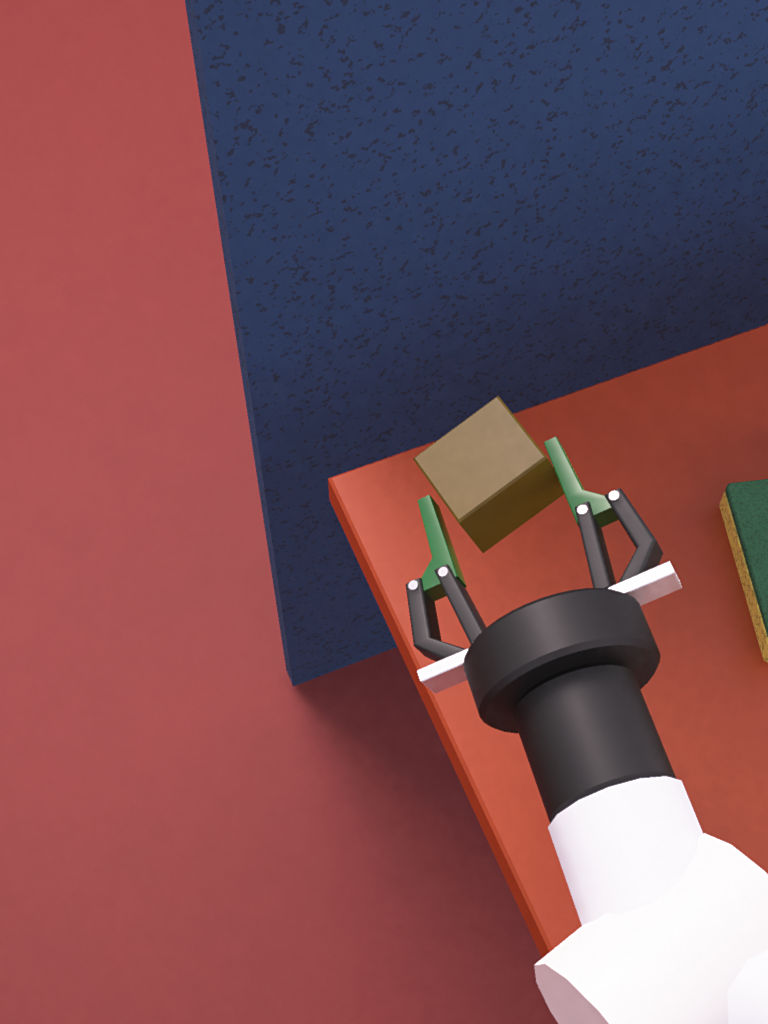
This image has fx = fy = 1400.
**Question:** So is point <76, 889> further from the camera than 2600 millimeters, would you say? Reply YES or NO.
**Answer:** NO.

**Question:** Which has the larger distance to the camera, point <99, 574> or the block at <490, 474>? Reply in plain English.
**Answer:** Of point <99, 574> and the block at <490, 474>, the one farther from the camera is point <99, 574>.

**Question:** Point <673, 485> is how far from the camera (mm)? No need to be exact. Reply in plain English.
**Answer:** The distance from the camera to point <673, 485> is 870 millimeters.

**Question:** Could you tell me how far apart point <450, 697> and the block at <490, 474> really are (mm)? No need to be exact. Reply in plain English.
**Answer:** The real-world distance between point <450, 697> and the block at <490, 474> is approximately 209 millimeters.

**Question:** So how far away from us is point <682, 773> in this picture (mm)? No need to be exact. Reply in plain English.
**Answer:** Point <682, 773> appears at a camera distance of 775 millimeters.

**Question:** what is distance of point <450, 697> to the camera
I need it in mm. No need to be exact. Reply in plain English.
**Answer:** From the lens, point <450, 697> is about 798 millimeters away.

